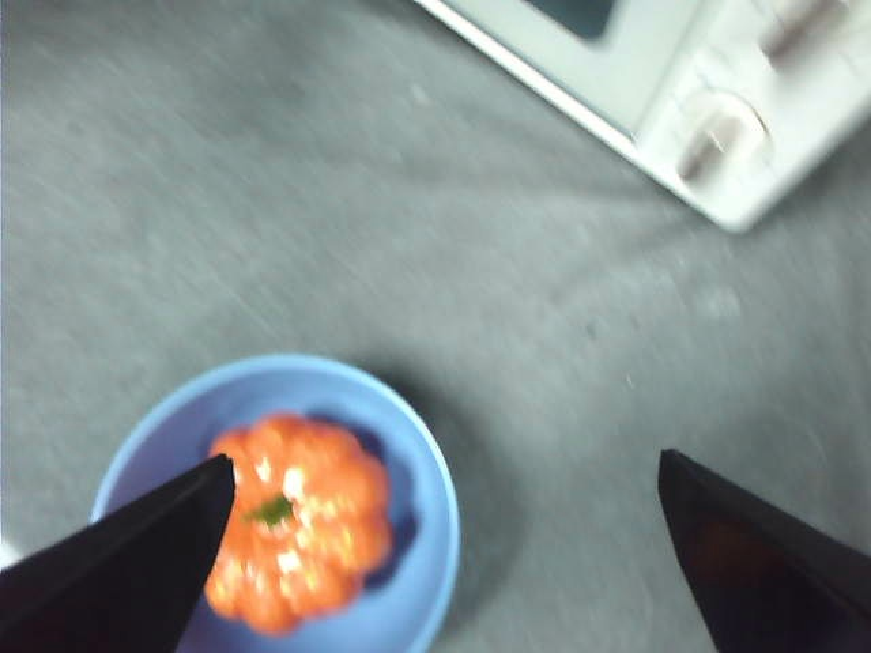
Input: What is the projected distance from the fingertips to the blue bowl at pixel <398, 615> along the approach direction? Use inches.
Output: 3.3 inches.
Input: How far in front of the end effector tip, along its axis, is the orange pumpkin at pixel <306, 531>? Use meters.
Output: 0.077 meters.
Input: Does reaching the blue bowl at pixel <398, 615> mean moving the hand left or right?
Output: Left.
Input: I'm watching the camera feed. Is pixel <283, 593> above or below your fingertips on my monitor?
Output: Below.
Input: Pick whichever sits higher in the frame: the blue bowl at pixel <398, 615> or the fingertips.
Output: The fingertips.
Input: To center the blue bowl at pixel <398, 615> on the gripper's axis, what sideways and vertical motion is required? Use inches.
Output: 0.8 inches to the left, then 5.0 inches down.
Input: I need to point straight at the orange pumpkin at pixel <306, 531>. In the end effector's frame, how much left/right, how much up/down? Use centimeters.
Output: 5.2 centimeters to the left, then 7.9 centimeters down.
